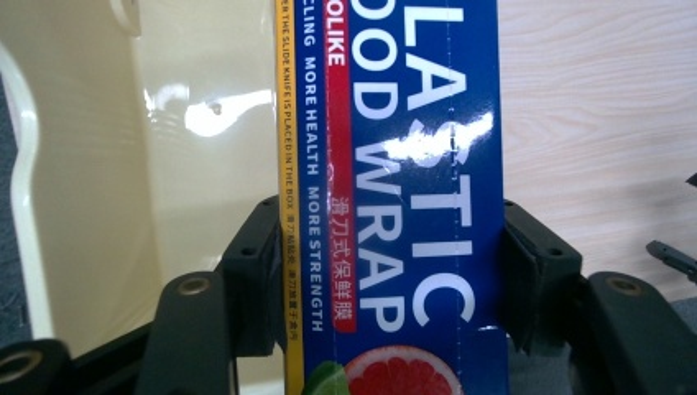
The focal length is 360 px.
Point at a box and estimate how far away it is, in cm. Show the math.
Pixel: (390, 178)
Opposite edges: (282, 199), (502, 193)
Apparent size = √((502 - 282)² + (199 - 193)²) = 220 px
Actual size ≈ 5.3 cm
Distance = focal length × actual size / apparent size = 360 × 5.3 / 220 = 8.7 cm
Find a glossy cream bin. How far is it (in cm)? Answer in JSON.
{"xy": [138, 79], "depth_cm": 32.9}
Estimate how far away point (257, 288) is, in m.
0.07
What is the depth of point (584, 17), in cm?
40.9
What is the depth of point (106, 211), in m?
0.26
